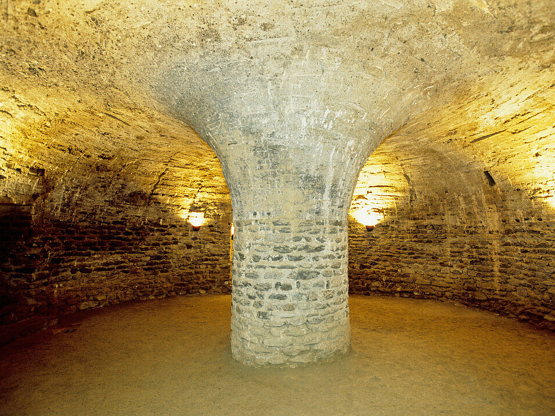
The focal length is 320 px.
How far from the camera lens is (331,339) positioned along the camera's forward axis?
3.52 m

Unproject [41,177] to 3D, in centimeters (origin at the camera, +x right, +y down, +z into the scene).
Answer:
(-354, -46, 498)

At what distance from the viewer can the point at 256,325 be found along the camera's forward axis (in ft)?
11.3

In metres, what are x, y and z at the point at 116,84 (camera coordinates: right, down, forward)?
(-1.68, -1.29, 3.42)

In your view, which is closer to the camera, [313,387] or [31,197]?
[313,387]

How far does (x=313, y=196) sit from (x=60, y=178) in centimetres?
421

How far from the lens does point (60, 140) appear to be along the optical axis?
454 cm

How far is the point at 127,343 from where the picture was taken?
441cm

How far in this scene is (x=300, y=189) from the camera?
345 centimetres

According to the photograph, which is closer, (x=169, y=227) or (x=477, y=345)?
(x=477, y=345)

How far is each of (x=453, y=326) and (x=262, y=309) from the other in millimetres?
3294

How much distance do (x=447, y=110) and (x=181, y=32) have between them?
310 centimetres

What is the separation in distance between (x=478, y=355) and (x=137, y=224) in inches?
248

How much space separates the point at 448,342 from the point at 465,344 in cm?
20

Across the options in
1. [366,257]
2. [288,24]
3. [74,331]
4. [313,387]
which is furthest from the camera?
[366,257]

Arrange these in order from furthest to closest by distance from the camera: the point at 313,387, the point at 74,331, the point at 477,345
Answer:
the point at 74,331 > the point at 477,345 > the point at 313,387

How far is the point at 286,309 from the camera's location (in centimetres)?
338

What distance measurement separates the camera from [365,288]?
7288 millimetres

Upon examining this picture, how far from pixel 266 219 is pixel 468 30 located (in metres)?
2.48

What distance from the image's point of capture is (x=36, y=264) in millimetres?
5355

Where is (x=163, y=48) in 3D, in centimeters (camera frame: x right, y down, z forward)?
(-101, -142, 291)

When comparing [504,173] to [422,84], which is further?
[504,173]

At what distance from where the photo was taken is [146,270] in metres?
6.98
